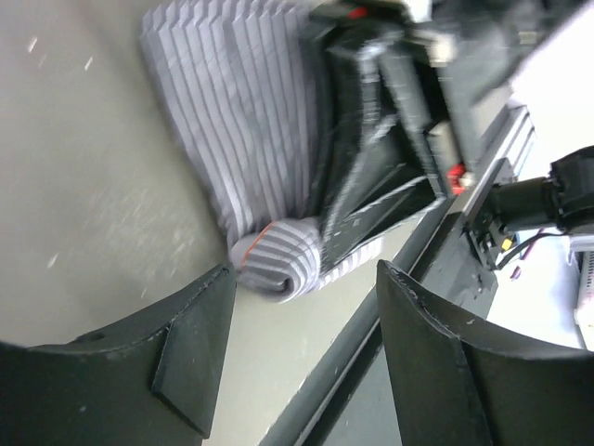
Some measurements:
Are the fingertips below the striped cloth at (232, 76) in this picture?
Yes.
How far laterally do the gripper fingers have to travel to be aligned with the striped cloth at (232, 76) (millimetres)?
Approximately 39 mm to the left.
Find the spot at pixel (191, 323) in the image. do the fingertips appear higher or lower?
In the image, the fingertips appear higher than the spot at pixel (191, 323).
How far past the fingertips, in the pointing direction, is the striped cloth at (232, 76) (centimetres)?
10.3 cm in the pointing direction.
